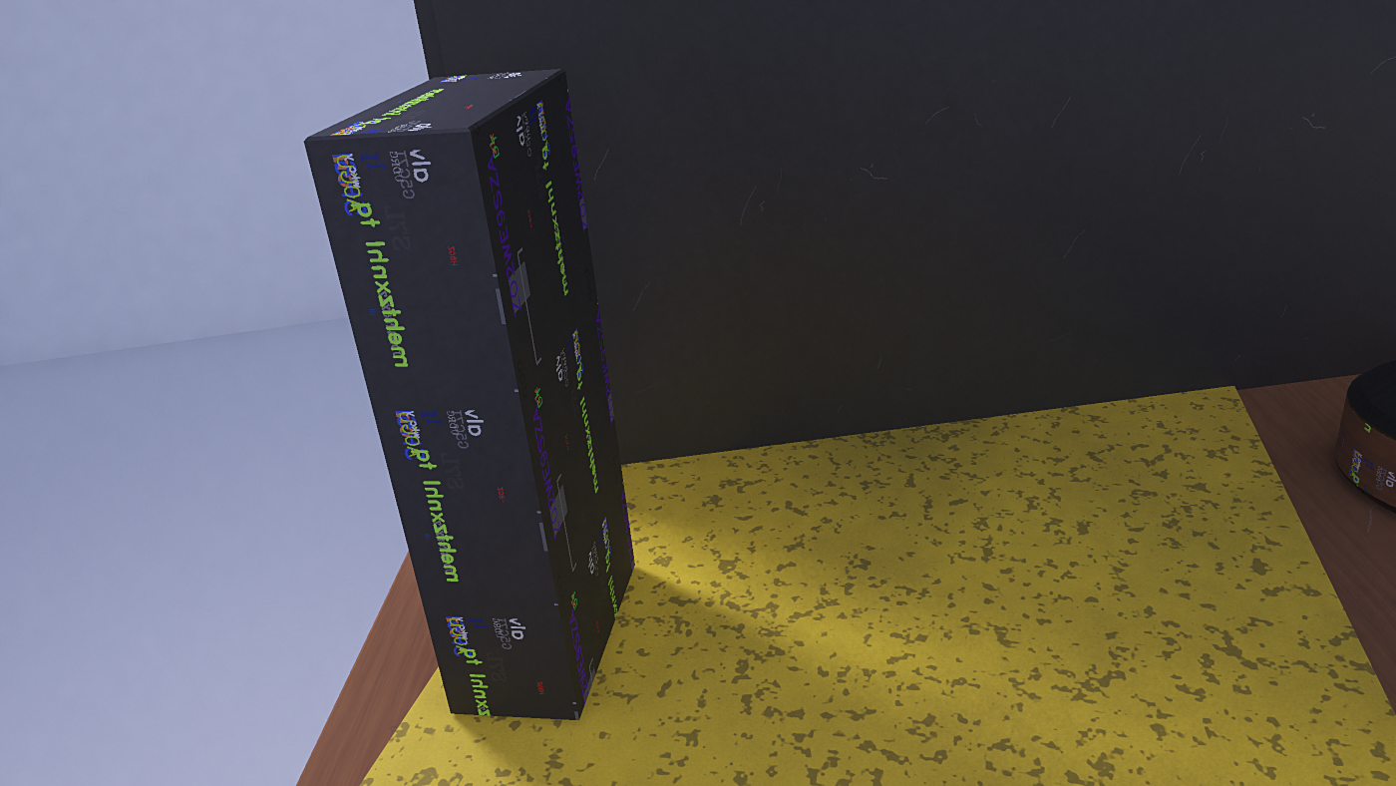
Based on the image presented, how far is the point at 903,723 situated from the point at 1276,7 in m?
0.309

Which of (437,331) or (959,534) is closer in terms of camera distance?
(437,331)

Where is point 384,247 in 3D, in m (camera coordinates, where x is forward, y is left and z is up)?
(0.253, 0.077, 0.036)

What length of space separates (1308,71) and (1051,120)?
0.105 metres

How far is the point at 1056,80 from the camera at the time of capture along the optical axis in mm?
401

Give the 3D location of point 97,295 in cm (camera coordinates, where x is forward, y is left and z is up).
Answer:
(322.9, 187.9, 30.4)

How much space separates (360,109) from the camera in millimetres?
3124

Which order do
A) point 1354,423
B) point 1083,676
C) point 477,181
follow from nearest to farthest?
point 477,181 → point 1083,676 → point 1354,423

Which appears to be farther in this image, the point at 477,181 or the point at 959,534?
the point at 959,534

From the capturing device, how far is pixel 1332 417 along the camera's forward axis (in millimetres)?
442

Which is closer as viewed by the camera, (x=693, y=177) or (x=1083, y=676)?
(x=1083, y=676)

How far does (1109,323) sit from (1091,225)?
4.7 cm

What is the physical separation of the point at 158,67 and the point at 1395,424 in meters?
3.322

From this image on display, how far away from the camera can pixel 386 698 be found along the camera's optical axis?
336 mm

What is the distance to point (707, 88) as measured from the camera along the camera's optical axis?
38.9 centimetres

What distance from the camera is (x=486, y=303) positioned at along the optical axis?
10.06 inches

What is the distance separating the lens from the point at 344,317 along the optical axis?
11.115 ft

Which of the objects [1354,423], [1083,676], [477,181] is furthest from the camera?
[1354,423]

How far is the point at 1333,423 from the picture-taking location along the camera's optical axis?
43.7cm

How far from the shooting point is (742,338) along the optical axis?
434 mm

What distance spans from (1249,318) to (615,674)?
0.321 metres

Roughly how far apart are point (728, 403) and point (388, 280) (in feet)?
0.698

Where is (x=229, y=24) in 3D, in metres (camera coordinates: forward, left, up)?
(2.969, 1.346, 1.060)
